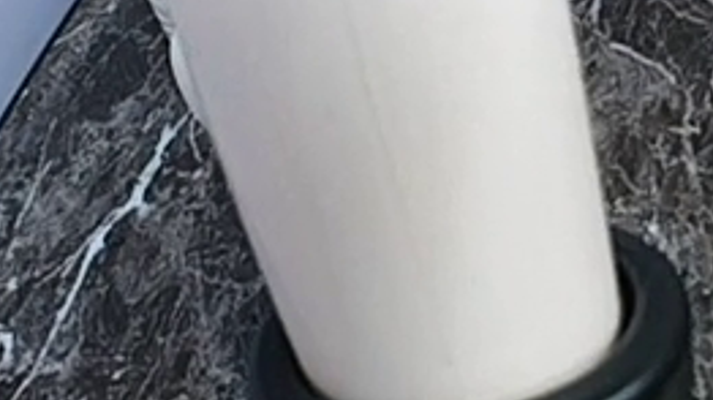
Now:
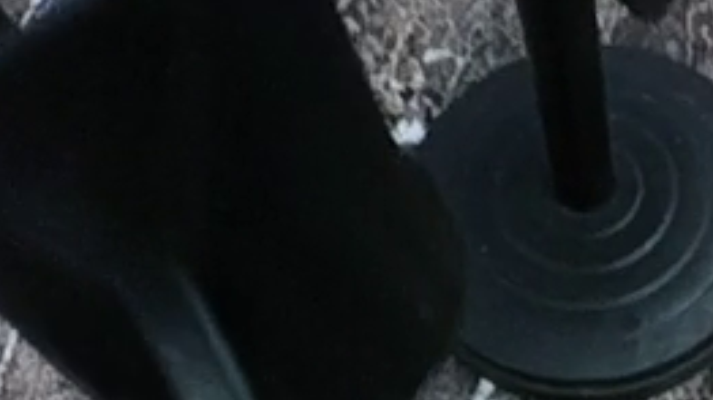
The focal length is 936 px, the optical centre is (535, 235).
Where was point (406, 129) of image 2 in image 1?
out of view
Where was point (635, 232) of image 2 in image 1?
out of view
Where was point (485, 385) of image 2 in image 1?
out of view
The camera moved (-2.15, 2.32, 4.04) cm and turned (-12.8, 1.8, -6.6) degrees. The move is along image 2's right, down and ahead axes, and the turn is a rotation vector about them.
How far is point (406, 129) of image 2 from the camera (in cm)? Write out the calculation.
In image 1: out of view, so can't triangulate
Estimated depth ~ 29.9 cm
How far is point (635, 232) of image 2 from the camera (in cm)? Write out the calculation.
In image 1: out of view, so can't triangulate
Estimated depth ~ 25.6 cm
